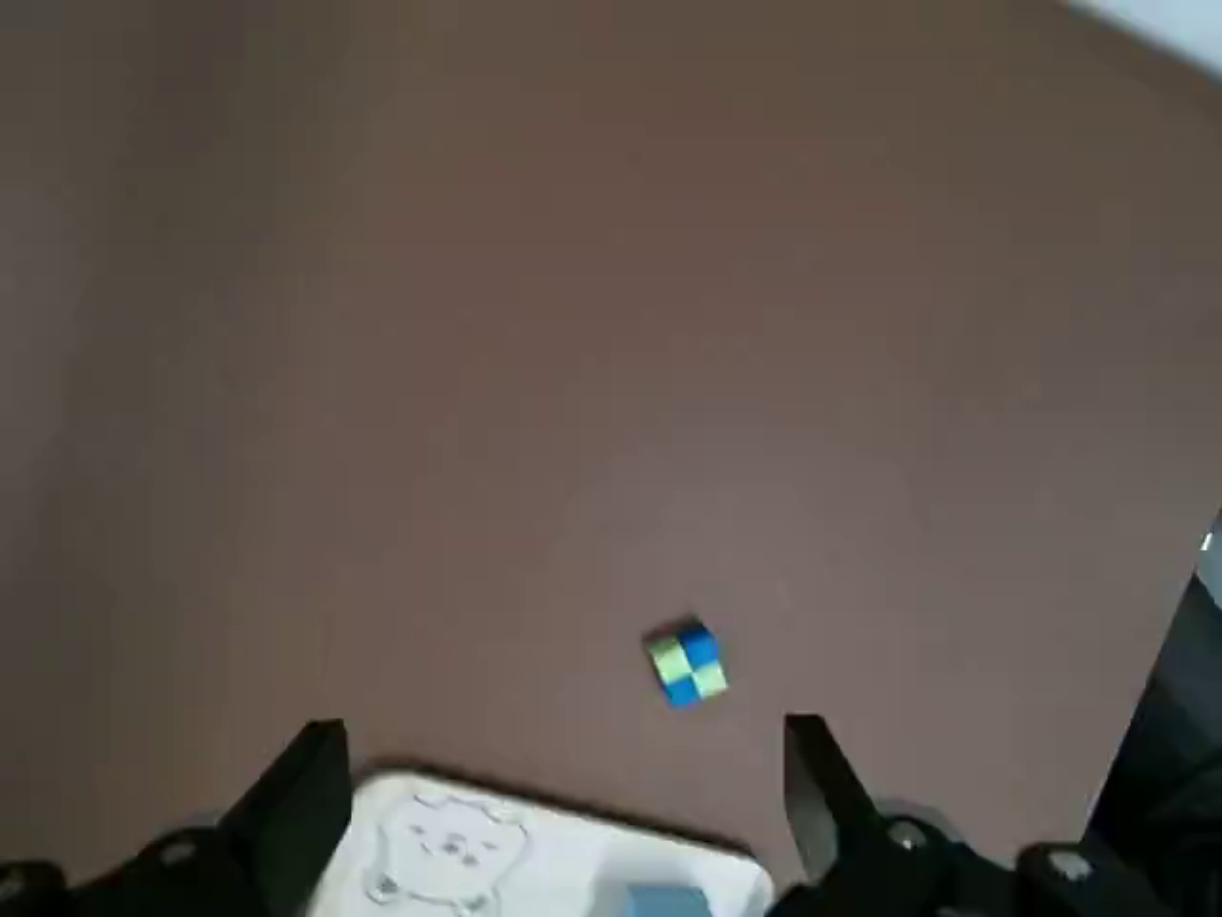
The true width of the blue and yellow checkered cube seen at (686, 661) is 1.6 inches.
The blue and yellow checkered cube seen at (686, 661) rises 0.7 inches from the tabletop.
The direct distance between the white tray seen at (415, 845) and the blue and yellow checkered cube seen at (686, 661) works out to 8.7 inches.
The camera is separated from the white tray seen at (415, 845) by 19.4 inches.
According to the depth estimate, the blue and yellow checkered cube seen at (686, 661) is 19.1 inches from the camera.
